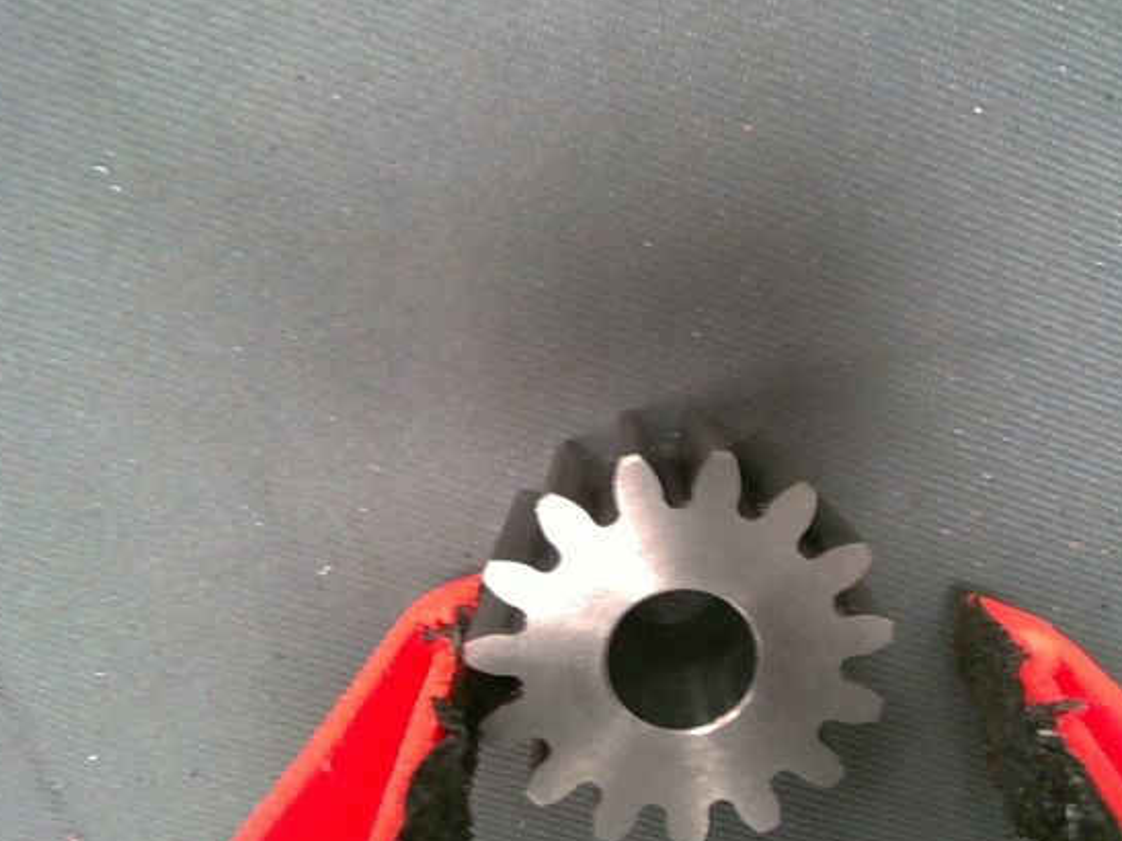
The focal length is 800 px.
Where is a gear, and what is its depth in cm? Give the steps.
Position in the image: (720, 688)
Opposite edges: (501, 540), (818, 730)
Span in pixels = √((818 - 501)² + (730 - 540)²) = 370 px
Actual span ≈ 3.6 cm
Depth = focal length × actual span / span in pixels = 800 × 3.6 / 370 = 7.8 cm
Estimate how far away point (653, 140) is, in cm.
9.0
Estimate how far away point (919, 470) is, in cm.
10.0
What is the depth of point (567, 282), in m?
0.09
